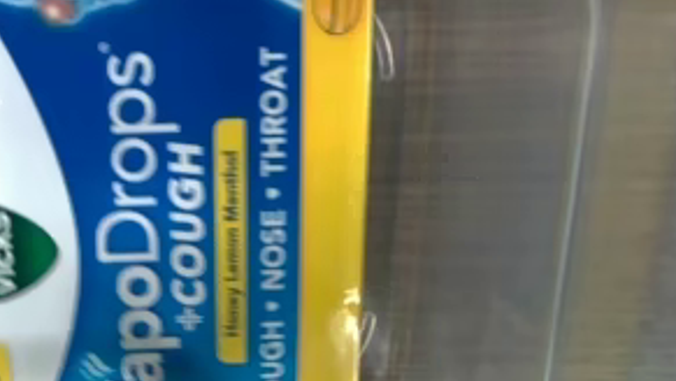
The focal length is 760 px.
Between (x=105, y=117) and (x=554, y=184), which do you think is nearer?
(x=105, y=117)

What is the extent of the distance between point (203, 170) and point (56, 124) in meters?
0.028

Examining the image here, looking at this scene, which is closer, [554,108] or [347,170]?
[347,170]

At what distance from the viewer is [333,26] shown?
134mm

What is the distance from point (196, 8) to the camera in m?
0.129

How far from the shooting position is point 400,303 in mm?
185

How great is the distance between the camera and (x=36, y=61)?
0.126 m

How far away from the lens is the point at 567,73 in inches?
6.93

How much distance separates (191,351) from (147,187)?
0.113ft

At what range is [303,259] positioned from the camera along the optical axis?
144mm

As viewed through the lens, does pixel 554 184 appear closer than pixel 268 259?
No

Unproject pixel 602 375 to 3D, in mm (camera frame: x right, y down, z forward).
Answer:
(61, 44, 197)

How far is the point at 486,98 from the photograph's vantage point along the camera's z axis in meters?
0.175

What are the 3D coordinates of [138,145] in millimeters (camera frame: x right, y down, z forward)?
(-36, -8, 132)

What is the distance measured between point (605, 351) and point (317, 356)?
8.0 centimetres

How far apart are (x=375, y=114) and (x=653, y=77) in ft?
0.196

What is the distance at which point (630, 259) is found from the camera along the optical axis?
0.623 feet

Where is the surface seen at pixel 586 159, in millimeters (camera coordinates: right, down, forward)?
(53, -7, 182)

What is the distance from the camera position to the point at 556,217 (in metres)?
0.184

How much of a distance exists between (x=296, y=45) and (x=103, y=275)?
5.6cm

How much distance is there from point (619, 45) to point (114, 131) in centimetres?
11.0
